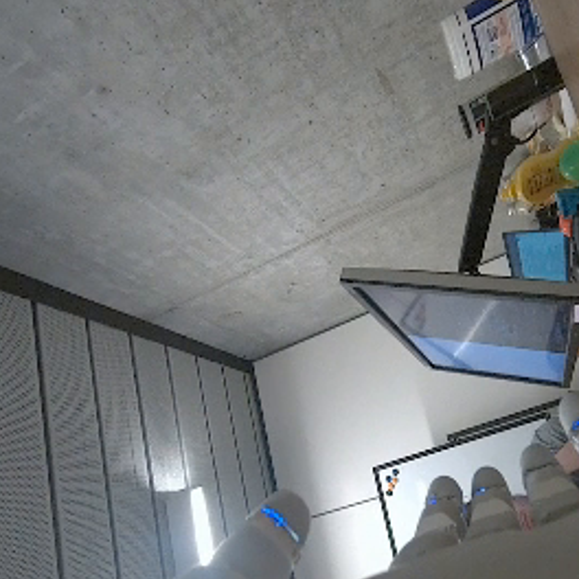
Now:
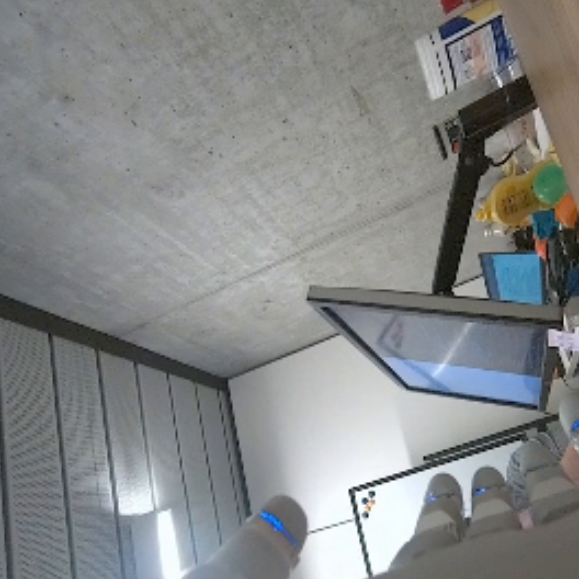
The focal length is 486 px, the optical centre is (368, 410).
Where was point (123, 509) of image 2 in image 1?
[158, 486]
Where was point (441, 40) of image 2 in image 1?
[468, 20]
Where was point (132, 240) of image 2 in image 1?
[163, 226]
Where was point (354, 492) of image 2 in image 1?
[378, 470]
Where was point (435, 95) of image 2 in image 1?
[461, 75]
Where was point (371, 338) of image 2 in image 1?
[397, 318]
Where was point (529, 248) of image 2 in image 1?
[553, 226]
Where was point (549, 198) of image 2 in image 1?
[575, 176]
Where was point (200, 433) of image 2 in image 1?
[228, 414]
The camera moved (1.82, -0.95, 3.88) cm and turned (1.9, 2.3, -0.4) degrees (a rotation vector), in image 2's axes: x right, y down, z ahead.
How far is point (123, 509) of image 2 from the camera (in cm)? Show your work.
Match in image 1: (158, 486)
Lens distortion: small, but non-square pixels can throw off triangulation
Depth ~ 182.7 cm
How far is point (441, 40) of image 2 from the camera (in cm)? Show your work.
Match in image 1: (468, 20)
Lens distortion: small, but non-square pixels can throw off triangulation
Depth ~ 92.1 cm
